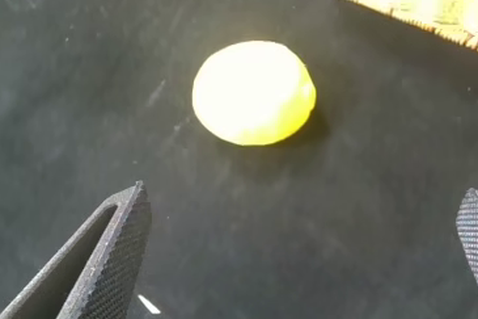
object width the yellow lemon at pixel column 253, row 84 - 79 millimetres
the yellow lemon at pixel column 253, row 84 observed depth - 265 millimetres
